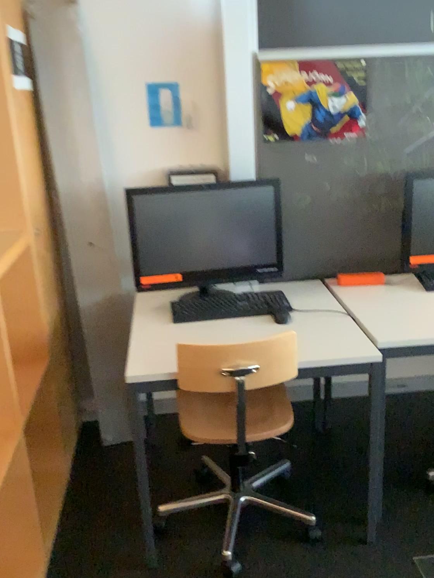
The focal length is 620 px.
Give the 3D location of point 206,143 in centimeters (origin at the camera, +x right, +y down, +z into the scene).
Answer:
(-5, -65, 275)

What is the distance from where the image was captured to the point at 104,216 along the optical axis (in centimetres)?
266

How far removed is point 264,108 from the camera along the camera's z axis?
8.18 feet

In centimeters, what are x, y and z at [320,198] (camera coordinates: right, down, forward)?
(44, -38, 260)

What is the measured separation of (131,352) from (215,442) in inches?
16.7

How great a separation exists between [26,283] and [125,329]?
1.72 feet

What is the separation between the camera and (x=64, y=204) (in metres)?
2.63

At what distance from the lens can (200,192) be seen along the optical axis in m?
2.33

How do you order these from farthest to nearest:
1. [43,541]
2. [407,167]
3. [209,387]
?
[407,167] > [43,541] > [209,387]

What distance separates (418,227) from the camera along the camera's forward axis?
2.46 m

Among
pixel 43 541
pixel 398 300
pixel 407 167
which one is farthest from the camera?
pixel 407 167

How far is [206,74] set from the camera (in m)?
2.66

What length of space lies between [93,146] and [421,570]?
6.67 feet

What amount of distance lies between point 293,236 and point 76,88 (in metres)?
1.09

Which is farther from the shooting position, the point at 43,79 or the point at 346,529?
the point at 43,79

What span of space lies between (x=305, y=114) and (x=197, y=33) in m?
0.58

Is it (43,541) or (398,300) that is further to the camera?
(398,300)

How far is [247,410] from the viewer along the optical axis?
2.08m

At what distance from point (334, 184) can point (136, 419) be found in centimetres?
125

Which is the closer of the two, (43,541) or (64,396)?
(43,541)

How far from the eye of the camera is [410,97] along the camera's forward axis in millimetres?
2498

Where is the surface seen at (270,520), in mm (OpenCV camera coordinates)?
(196, 849, 2243)

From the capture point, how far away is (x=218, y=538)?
7.34 ft
